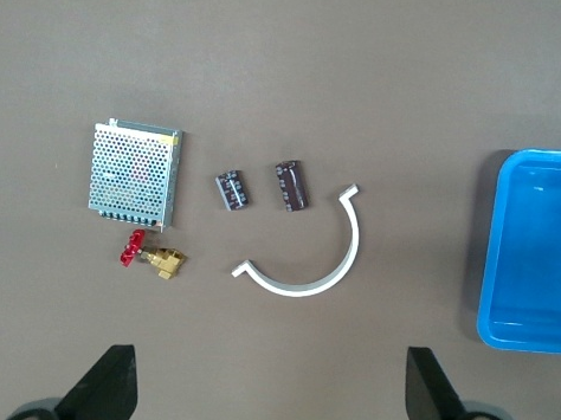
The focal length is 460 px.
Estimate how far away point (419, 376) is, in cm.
13.2
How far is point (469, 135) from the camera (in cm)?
58.5
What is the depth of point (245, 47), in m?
0.576
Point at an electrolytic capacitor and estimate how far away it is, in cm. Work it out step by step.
Position in the image: (229, 181)
Edges: (226, 172), (238, 209)
Apparent size = sqrt((238 - 226)**2 + (209 - 172)**2) = 39 px
Physical size ~ 5.0 cm
Distance = focal length * physical size / apparent size = 460 * 5.0 / 39 = 59.0 cm
